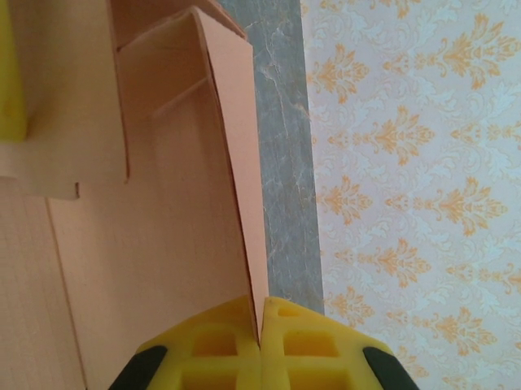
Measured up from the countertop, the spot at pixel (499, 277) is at 19 cm.
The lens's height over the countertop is 16 cm.
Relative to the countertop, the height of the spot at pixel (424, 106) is 12 cm.
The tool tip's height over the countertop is 11 cm.
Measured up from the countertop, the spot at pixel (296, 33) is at 0 cm.
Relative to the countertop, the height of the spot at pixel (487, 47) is 17 cm.
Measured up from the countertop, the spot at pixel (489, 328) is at 18 cm.
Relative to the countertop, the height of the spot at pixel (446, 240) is 14 cm.
